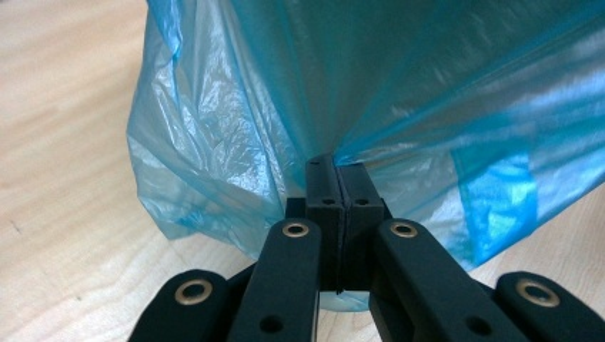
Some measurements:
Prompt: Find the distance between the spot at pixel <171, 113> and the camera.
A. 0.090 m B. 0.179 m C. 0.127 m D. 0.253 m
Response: B

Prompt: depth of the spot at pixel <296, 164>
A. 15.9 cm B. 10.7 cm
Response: A

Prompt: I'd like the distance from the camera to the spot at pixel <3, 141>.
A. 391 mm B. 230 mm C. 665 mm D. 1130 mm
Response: B

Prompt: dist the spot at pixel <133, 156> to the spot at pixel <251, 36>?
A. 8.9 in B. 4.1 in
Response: B

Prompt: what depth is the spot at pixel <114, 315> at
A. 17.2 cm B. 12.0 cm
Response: A

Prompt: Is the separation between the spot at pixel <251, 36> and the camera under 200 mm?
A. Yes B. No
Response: A

